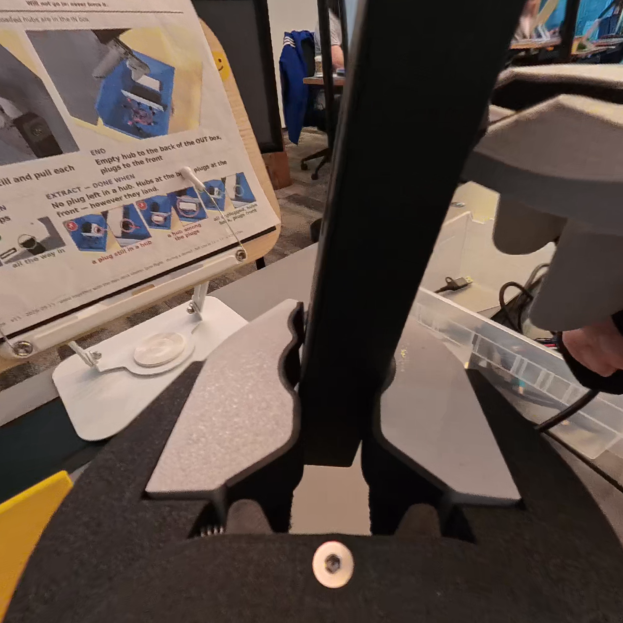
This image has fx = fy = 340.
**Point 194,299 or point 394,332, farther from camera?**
Point 194,299

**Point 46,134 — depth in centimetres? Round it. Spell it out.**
Twenty-eight centimetres

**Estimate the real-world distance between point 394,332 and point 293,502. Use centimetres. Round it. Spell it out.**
Twenty-seven centimetres

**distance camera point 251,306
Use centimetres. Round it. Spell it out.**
Fifty-three centimetres

